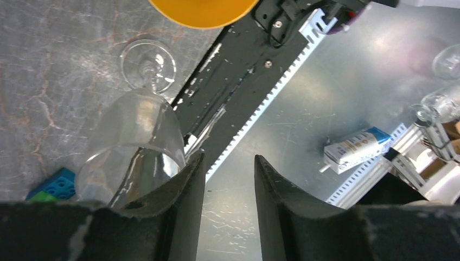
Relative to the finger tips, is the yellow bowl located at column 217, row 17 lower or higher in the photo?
higher

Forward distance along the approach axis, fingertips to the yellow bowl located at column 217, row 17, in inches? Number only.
2.5

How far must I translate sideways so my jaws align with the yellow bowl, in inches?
0.3 to the left

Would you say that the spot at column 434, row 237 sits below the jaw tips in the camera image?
yes

